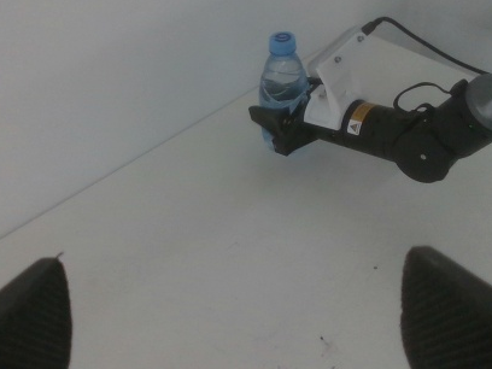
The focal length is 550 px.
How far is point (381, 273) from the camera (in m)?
0.580
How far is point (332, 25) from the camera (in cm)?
90.1
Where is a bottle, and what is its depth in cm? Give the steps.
Location: (283, 86)
Opposite edges: (280, 108), (294, 38)
Size in pixels = √((294 − 280)² + (108 − 38)²) = 71 px
Physical size ≈ 8.4 cm
Distance = focal length × physical size / size in pixels = 550 × 8.4 / 71 = 65.1 cm
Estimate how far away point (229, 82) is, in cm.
81.6
